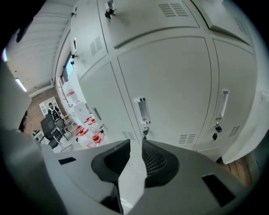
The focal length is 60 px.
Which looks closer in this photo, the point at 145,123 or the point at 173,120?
the point at 173,120

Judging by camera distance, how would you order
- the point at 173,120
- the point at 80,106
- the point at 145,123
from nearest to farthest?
the point at 173,120, the point at 145,123, the point at 80,106

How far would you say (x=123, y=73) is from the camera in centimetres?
21.1

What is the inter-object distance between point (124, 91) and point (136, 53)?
13.9cm

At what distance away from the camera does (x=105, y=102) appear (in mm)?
314

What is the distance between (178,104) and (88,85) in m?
0.449

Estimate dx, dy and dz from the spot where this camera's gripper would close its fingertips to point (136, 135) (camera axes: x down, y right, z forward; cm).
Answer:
(9.5, 1.5, 23.1)

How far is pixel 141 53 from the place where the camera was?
15.9cm

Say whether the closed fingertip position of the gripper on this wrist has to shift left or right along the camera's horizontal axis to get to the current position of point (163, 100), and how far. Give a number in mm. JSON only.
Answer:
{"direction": "right", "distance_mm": 103}

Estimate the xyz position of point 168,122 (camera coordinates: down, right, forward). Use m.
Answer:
(0.055, 0.136, 0.232)

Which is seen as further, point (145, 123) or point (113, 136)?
point (113, 136)

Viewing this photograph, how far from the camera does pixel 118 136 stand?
0.423m

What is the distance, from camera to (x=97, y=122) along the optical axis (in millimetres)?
443

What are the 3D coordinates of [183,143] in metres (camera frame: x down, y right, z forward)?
(0.174, 0.244, 0.246)

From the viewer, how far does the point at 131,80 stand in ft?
0.699

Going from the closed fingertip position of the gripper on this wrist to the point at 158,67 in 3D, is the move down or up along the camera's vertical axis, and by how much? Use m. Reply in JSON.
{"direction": "up", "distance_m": 0.176}

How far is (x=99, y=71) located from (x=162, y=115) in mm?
330

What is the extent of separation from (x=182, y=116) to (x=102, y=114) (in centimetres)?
41.7

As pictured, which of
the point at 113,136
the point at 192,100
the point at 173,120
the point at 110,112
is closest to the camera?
the point at 192,100

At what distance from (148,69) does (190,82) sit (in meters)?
0.137

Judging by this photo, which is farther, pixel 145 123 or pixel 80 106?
pixel 80 106

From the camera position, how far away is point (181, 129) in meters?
0.222

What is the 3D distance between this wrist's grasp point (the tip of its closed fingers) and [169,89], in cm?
17.9

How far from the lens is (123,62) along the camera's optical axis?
0.191 meters

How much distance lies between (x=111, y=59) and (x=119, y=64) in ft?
0.154

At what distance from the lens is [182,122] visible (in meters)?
0.209

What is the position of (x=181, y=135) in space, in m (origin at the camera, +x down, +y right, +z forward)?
(0.121, 0.212, 0.233)
